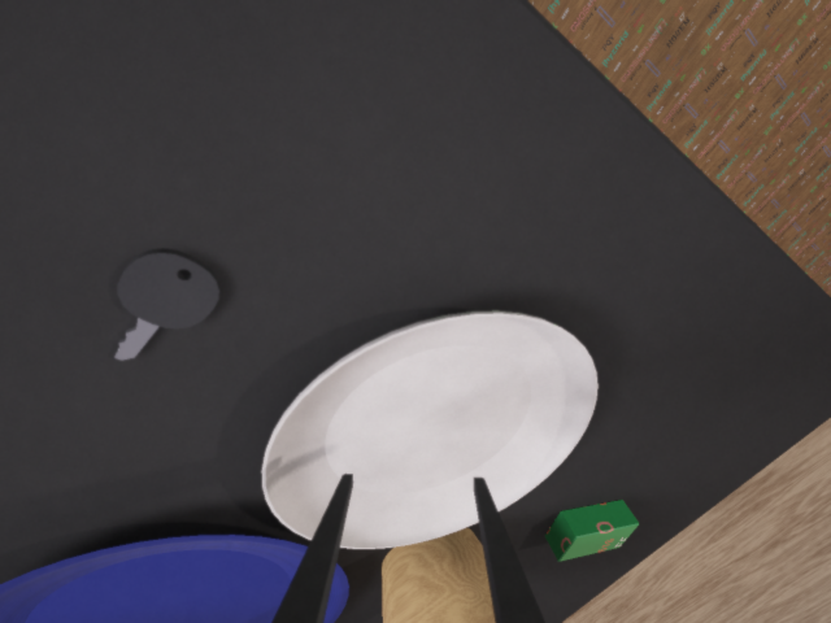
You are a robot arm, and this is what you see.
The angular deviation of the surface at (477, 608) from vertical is 8°.
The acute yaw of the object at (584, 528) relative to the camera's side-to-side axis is 12°.
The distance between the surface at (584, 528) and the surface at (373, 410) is 0.208 meters.
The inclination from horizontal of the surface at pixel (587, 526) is 89°.
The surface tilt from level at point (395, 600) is 79°.
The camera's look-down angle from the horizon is 50°.
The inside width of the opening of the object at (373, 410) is 0.156 meters.
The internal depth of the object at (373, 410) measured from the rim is 0.015 meters.
